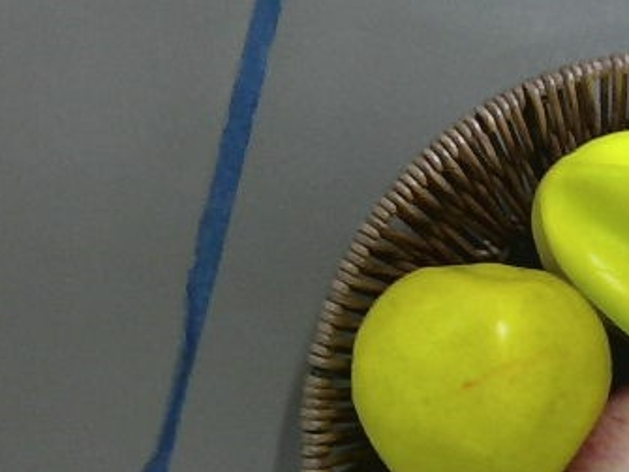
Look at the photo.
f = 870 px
The z-distance from the camera to the point at (186, 316) is 12 inches.
In the real scene, the point at (571, 352) and the point at (365, 375) are separated by 2 inches, point to point.
The point at (571, 352) is at a depth of 9 inches.
In this image, the depth of the point at (584, 188) is roughly 10 inches.
In terms of distance to the camera, between the point at (455, 377) and the point at (348, 448) the larger belongs to the point at (348, 448).
In the real scene, the point at (348, 448) and the point at (598, 175) are separated by 4 inches, point to point.
The z-distance from the camera to the point at (598, 175) is 10 inches.
